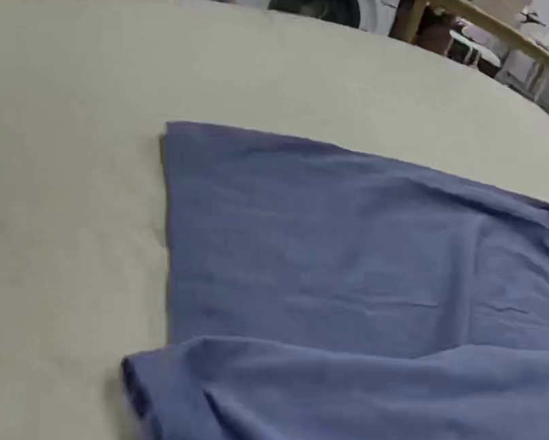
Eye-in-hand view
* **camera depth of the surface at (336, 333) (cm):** 20.3
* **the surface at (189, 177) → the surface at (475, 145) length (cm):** 45.8
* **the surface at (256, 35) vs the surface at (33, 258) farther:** surface at (256, 35)
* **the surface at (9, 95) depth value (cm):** 29.4
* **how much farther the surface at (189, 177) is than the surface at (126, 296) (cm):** 7.0
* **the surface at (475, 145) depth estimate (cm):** 53.3
